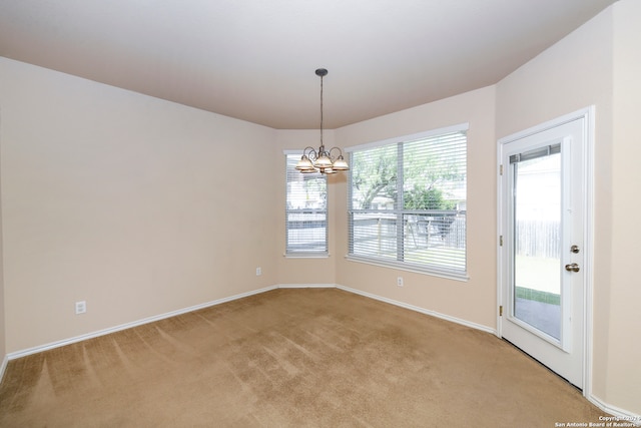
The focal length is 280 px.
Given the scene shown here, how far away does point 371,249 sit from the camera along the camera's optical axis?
14.7 ft

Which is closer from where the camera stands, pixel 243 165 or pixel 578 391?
pixel 578 391

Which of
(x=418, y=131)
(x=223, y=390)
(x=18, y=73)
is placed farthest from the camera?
(x=418, y=131)

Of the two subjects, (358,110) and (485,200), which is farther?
(358,110)

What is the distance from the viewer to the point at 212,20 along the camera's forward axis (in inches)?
79.2

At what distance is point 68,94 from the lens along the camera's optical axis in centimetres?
286

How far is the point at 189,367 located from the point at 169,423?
0.67 meters

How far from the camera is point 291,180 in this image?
16.2ft

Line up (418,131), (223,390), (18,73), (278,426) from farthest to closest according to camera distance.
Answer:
(418,131), (18,73), (223,390), (278,426)

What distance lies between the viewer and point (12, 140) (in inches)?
101

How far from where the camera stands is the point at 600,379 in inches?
76.6

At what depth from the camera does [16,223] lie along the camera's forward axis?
2.59 metres

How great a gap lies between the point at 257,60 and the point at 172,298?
3106 millimetres

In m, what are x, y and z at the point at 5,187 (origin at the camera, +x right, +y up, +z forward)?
(-2.90, 0.24, 2.54)

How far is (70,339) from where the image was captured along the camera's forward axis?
2889mm

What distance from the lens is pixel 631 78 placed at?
1.79 m

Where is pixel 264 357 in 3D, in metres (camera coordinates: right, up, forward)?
(-0.53, -1.37, 2.64)

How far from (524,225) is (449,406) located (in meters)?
1.82

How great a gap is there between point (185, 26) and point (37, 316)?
120 inches

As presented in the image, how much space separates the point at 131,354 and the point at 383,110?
4.18 m

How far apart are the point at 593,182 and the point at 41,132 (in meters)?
4.82

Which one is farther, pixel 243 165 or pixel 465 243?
pixel 243 165

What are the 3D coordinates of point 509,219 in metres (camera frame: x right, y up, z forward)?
(1.99, -0.05, 2.91)
